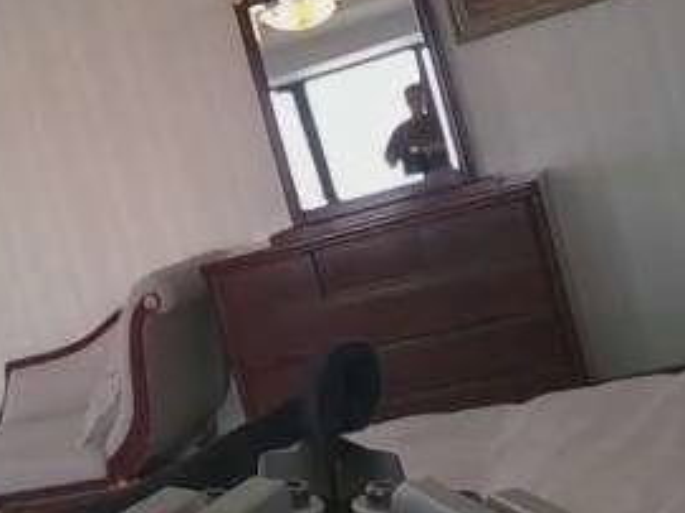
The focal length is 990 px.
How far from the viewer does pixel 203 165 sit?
386.7 cm

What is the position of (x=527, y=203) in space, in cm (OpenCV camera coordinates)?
(56.8, -16.5, 311.5)

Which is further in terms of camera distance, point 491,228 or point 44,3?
point 44,3

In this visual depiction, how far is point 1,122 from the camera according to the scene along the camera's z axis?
13.285 feet

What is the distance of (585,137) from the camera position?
3.529m

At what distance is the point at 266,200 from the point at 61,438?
3.851 ft

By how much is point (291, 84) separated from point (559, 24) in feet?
3.223

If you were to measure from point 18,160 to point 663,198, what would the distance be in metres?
2.531

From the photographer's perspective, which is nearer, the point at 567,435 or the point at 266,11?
the point at 567,435

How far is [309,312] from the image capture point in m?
3.340

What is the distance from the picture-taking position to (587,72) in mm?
3496

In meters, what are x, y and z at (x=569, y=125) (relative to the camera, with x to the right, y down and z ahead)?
(0.796, -0.464, 3.537)

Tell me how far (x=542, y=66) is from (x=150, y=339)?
166.0 centimetres

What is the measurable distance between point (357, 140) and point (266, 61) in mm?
453

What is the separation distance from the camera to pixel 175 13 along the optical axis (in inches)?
149.74

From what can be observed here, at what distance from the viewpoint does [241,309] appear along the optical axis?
340.0cm

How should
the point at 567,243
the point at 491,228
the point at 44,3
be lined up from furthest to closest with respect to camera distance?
the point at 44,3 > the point at 567,243 > the point at 491,228

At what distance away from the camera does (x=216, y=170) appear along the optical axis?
3.859m

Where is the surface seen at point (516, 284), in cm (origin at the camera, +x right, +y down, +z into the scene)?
(54.4, 8.7, 316.3)

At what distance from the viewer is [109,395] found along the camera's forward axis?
3.395m

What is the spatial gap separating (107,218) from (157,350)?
0.918m

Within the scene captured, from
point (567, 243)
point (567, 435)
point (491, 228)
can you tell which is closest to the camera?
point (567, 435)

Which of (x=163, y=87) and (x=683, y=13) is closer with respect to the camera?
(x=683, y=13)
